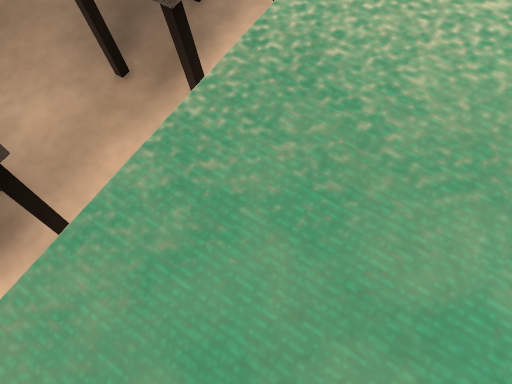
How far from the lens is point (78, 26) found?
1.575 meters

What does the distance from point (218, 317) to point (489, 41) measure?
0.257m

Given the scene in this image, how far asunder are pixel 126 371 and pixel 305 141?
167 mm

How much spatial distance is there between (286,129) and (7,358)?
0.207m

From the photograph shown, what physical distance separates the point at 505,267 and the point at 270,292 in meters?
0.123

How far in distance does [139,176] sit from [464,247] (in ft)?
0.643

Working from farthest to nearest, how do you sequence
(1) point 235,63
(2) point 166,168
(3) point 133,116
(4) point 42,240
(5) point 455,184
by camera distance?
(3) point 133,116 → (4) point 42,240 → (1) point 235,63 → (2) point 166,168 → (5) point 455,184

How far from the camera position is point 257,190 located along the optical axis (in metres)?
0.269

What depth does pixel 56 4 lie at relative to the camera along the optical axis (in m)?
1.649

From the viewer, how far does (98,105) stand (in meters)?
1.384

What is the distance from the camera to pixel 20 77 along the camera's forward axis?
148.4 centimetres

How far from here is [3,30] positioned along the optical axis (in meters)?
1.612

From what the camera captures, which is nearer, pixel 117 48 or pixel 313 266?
pixel 313 266

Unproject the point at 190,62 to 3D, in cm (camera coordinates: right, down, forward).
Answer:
(-16.1, -31.8, 109.0)

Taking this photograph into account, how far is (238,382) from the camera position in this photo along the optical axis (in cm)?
21.9

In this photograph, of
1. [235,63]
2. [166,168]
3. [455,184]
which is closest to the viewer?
[455,184]

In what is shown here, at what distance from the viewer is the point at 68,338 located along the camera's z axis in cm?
23.9

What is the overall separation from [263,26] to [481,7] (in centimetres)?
15.8

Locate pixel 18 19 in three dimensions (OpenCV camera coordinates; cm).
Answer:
(-87.4, -63.5, 163.2)

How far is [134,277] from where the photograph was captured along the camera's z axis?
0.251 m

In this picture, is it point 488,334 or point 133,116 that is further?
point 133,116

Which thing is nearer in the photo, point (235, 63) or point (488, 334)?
point (488, 334)

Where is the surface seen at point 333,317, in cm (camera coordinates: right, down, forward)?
(4.0, 6.5, 22.8)
